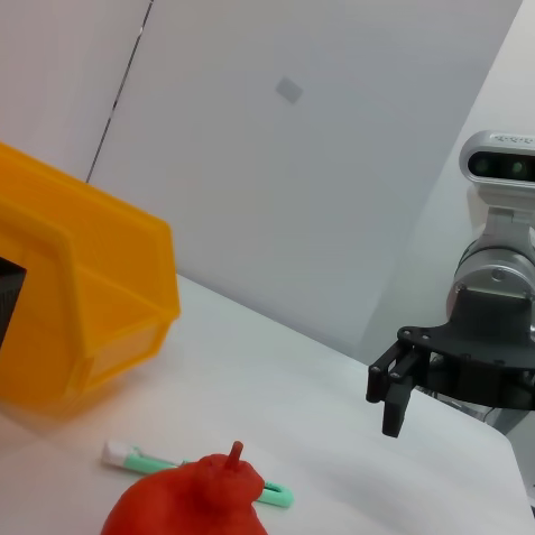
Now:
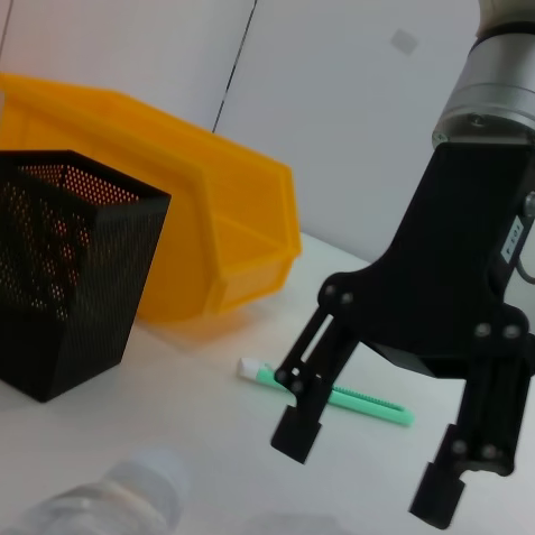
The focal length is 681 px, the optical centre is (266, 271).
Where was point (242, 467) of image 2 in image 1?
out of view
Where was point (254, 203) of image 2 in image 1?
[129, 261]
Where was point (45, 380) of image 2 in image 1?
out of view
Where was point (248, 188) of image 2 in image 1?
[123, 245]
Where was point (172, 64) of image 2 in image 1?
[46, 99]
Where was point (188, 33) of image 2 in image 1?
[65, 67]
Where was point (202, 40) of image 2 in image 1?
[80, 76]
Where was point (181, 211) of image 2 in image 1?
[42, 279]
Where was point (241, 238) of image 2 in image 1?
[115, 298]
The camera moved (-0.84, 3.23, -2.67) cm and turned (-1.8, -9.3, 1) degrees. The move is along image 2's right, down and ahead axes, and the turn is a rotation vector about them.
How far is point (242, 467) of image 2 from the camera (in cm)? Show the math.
Same point in image 1: out of view, so can't triangulate
Estimated depth ~ 35.3 cm
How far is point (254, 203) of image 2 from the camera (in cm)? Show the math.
Same point in image 1: (129, 261)
Lens distortion: small
With the camera's turn undone = (129, 261) rotated by (1.8, 9.3, -1) degrees = (241, 241)
Parallax in y = 241 - 203 = 38 px
Pixels from centre = 241 - 271 = -30 px
Depth = (focal length * move down - pixels from centre * move ahead) / parallax = (681 * 3.23 - (-30) * (-2.67)) / 38 = (2199.63 - 80.1) / 38 = 2119.53 / 38 = 55.8 cm
